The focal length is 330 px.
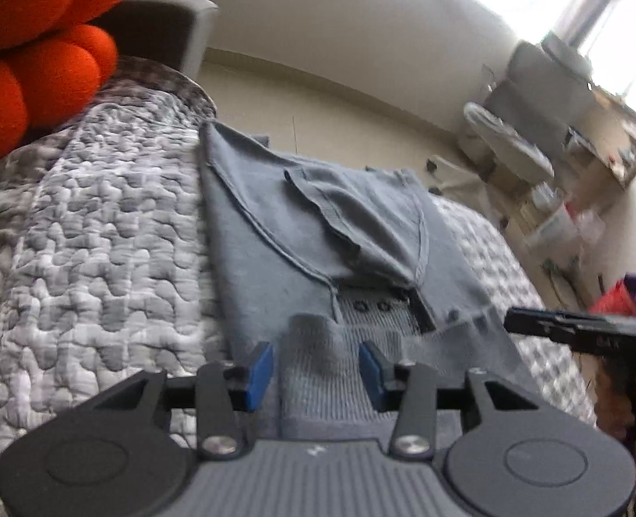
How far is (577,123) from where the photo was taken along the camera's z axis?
135.7 centimetres

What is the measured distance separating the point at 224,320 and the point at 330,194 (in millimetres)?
167

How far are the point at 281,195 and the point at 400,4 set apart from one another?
2.023 meters

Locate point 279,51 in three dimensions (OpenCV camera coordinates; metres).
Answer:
(-0.235, -1.283, 1.741)

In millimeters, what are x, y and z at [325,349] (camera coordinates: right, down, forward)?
(4, 54, 190)

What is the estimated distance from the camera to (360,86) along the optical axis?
1.964m

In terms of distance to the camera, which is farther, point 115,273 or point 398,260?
point 398,260

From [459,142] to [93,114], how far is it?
8.007 ft

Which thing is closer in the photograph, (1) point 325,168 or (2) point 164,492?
(2) point 164,492

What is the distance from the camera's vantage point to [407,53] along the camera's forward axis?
1.790 metres

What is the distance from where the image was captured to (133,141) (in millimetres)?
312

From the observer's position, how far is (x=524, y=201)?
183.2 centimetres

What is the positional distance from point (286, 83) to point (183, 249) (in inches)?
75.51

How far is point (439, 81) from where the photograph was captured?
1.929 m

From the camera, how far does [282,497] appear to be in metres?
0.041

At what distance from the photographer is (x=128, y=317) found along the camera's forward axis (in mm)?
177

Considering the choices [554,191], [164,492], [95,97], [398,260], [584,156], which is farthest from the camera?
[554,191]

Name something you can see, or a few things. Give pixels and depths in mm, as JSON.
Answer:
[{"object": "quilted bed cover", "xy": [77, 248], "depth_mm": 190}, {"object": "fan", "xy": [509, 146], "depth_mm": 1177}, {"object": "grey-blue knit sweater", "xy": [275, 225], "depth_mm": 274}]
